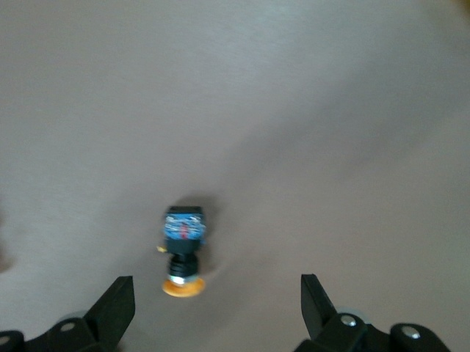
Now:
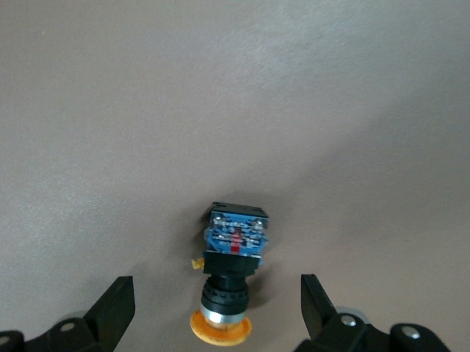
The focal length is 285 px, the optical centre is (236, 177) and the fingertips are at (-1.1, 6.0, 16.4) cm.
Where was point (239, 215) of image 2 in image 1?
[184, 214]
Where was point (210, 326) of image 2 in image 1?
[176, 286]
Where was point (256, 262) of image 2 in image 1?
[198, 242]
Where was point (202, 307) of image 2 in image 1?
[168, 275]
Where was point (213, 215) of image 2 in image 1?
[167, 216]
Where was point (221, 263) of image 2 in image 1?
[176, 246]
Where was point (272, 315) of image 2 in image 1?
[220, 275]
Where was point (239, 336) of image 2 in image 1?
[195, 289]
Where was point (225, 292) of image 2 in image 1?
[181, 263]
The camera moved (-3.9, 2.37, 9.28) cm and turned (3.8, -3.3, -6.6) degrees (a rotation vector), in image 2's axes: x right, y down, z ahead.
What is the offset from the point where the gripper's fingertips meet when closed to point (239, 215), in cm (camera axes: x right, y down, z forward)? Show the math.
In image 1: (184, 214)
Lens distortion: small
Without the rotation = (184, 214) rotated by (-3.8, 3.3, 6.6) degrees = (195, 228)
Disparity in x = 195 − 239 = -44 px
Pixels from centre = 195 − 236 = -41 px
Depth = (focal length × move right − pixels from centre × move ahead) ÷ disparity = (285 × (-3.9) − (-41) × 9.28) ÷ (-44) = (-1111.5 − (-380.48)) ÷ (-44) = -731.02 ÷ (-44) = 16.6 cm
Right of the camera = (x − centre x) × depth ÷ focal length = (239 − 236) × 16.6 ÷ 285 = 0.2 cm
Down from the camera = (y − centre y) × depth ÷ focal length = (215 − 177) × 16.6 ÷ 285 = 2.2 cm
From the fingertips = (right, down, depth) − fingertips = (0.2, 2.2, 16.6) − (-1.1, 6.0, 16.4) = (1.3, -3.8, 0.2) cm
Between the fingers? no
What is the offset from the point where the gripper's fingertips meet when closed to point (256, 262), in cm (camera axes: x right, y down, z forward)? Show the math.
In image 1: (198, 242)
Lens distortion: small
Without the rotation = (198, 242) rotated by (-3.8, 3.3, 6.6) degrees = (206, 258)
Disparity in x = 206 − 256 = -50 px
Pixels from centre = 206 − 236 = -30 px
Depth = (focal length × move right − pixels from centre × move ahead) ÷ disparity = (285 × (-3.9) − (-30) × 9.28) ÷ (-50) = (-1111.5 − (-278.4)) ÷ (-50) = -833.1 ÷ (-50) = 16.7 cm
Right of the camera = (x − centre x) × depth ÷ focal length = (256 − 236) × 16.7 ÷ 285 = 1.2 cm
Down from the camera = (y − centre y) × depth ÷ focal length = (262 − 177) × 16.7 ÷ 285 = 5.0 cm
From the fingertips = (right, down, depth) − fingertips = (1.2, 5.0, 16.7) − (-1.1, 6.0, 16.4) = (2.3, -1.0, 0.3) cm
Between the fingers? maybe
